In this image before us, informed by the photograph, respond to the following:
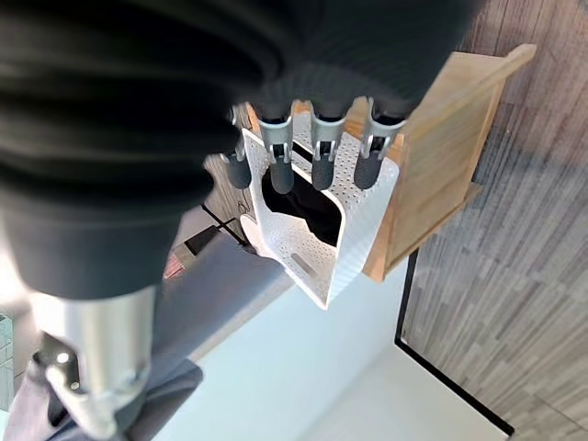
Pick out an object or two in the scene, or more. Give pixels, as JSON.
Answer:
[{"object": "basket", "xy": [358, 221]}]

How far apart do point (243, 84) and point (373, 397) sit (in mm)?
1601

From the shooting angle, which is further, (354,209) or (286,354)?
(286,354)

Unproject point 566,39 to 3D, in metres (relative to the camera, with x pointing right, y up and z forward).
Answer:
(0.477, 0.321, 0.471)

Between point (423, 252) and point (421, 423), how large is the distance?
2.758ft

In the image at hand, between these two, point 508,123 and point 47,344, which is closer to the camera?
point 47,344

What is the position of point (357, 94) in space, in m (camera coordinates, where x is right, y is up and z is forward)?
(0.021, 0.037, 0.079)

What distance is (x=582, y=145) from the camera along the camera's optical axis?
0.540m

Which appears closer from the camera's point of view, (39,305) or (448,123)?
(39,305)

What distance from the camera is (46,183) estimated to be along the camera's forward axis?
53 millimetres

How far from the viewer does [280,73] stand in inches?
2.62

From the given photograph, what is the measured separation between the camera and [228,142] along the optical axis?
67 millimetres

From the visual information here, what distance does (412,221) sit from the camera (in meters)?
0.661

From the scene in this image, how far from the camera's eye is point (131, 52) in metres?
0.047

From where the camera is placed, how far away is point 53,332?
0.260 ft

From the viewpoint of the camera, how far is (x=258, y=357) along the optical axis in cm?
84.3

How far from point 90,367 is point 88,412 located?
0.040 meters
